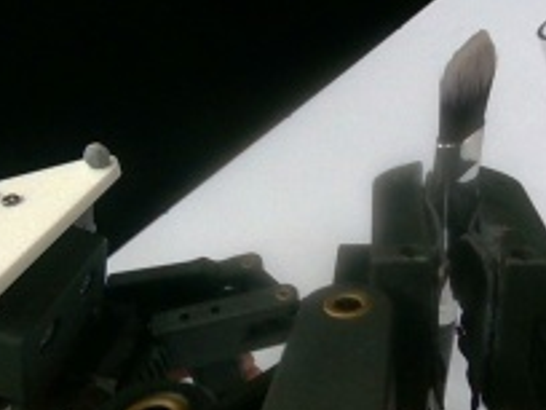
**Question:** Distance from camera: which is greater, pixel <448, 20> or pixel <156, 108>? Answer in a sentence.
**Answer:** Pixel <156, 108> is further.

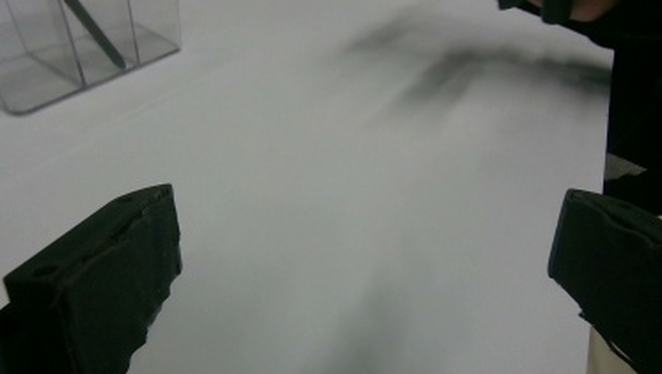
**Question:** Distance from camera: which is greater, pixel <591, 353> or pixel <510, 210>? Answer in a sentence.
**Answer:** Pixel <510, 210> is further.

